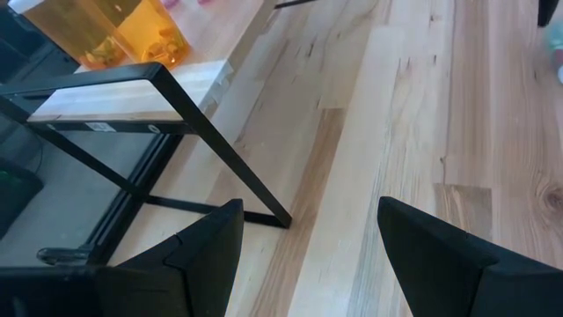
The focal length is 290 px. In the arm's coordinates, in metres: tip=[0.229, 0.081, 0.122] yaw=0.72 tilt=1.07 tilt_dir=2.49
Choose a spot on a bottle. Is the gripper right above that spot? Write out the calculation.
Bottle: pixel (59, 17)
Going straight down, the gripper lands at: (361, 296)
Gap right in the picture ≈ -0.159 m
Gap up in the picture ≈ 0.153 m
Picture right, in the arm's axes = (cos(yaw), sin(yaw)) = (cos(0.72), sin(0.72)) = (0.752, 0.659)
Picture up, in the arm's axes = (-sin(yaw), cos(yaw)) = (-0.659, 0.752)
Move = gap right × picture right + gap up × picture up = -0.159 × (0.752, 0.659) + 0.153 × (-0.659, 0.752) = (-0.220, 0.010) m
Goal = tip + move = (0.229, 0.081) + (-0.220, 0.010) = (0.009, 0.091) m
Distance to move = √((-0.220)² + 0.010²) = 0.220 m
Lined up (within 0.02 m)? 0.220 ≥ 0.02, so no
